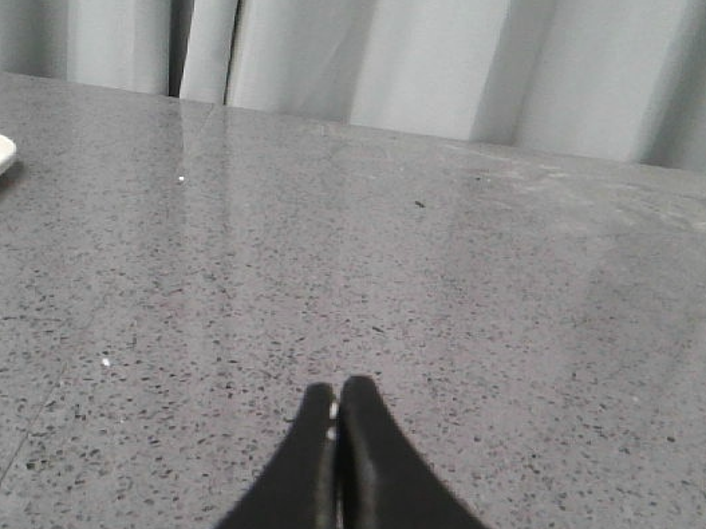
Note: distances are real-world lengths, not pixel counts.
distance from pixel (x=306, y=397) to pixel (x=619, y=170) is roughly 59.0cm
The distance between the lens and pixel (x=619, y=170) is 62.4cm.
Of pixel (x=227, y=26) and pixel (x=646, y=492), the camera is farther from pixel (x=227, y=26).
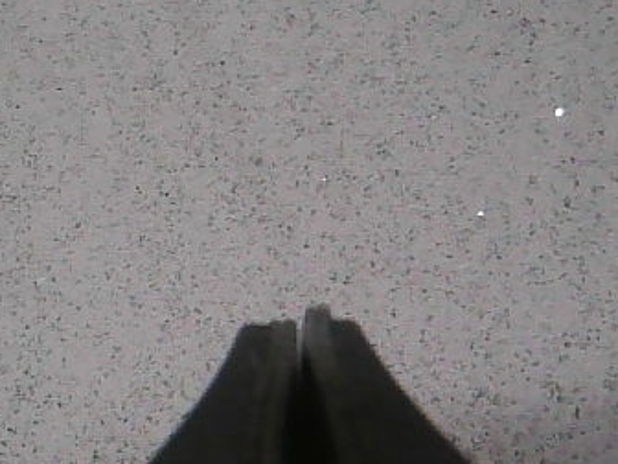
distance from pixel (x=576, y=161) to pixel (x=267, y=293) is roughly 15.0cm
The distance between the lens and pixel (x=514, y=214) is 39.7cm.
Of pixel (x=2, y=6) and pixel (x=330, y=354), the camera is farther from pixel (x=2, y=6).
